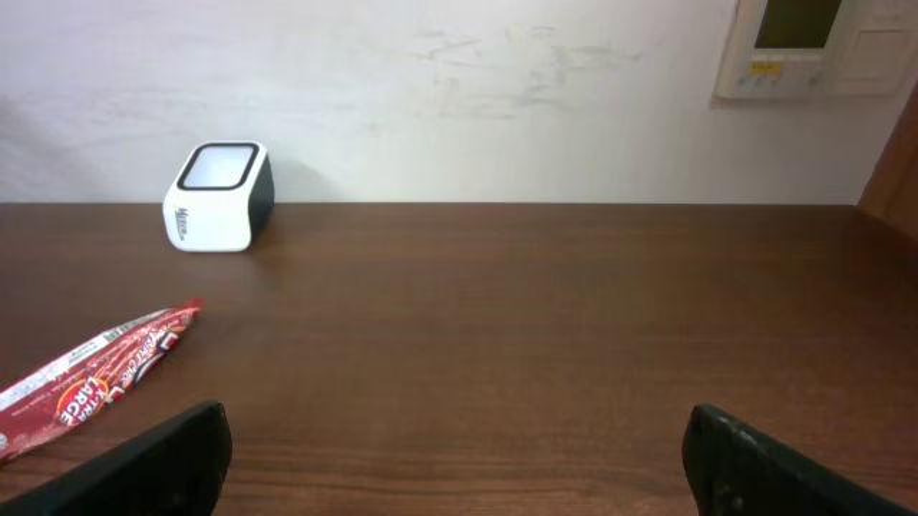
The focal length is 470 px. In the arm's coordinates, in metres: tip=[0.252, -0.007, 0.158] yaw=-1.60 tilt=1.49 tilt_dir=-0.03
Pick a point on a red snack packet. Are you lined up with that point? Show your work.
Red snack packet: pixel (55, 399)
Where the gripper would land, going straight down: below the image
Gap right in the image ≈ -0.255 m
Gap up in the image ≈ 0.146 m
Image right, in the arm's axes = (cos(yaw), sin(yaw)) = (cos(-1.60), sin(-1.60)) = (-0.029, -1.000)
Image up, in the arm's axes = (-sin(yaw), cos(yaw)) = (1.000, -0.029)
Move = gap right × image right + gap up × image up = -0.255 × (-0.029, -1.000) + 0.146 × (1.000, -0.029) = (0.153, 0.251) m
Goal = tip + move = (0.252, -0.007) + (0.153, 0.251) = (0.405, 0.244) m
Length of the move = √(0.153² + 0.251²) = 0.294 m
Lined up (within 0.02 m)? 0.294 ≥ 0.02, so no
